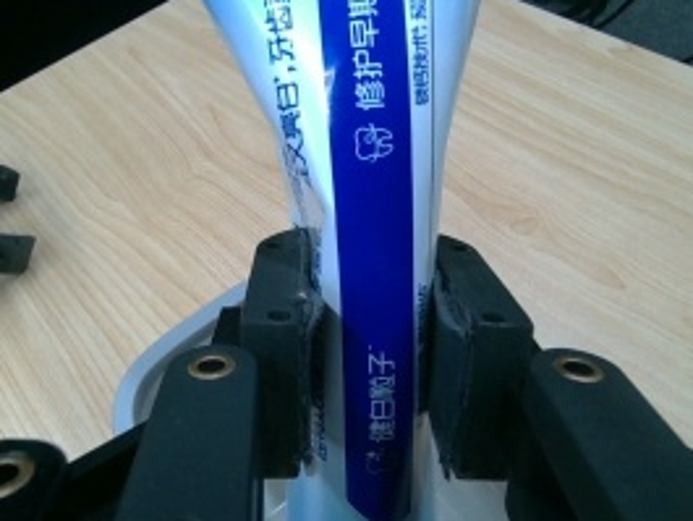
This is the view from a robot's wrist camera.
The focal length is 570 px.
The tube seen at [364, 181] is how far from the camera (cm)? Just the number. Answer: 8.0
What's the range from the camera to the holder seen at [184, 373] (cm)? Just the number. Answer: 7.0
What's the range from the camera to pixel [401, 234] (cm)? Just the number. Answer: 8.2
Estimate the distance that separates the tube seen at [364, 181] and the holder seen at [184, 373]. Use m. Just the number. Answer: 0.035
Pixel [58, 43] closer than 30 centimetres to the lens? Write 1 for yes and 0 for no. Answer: 0
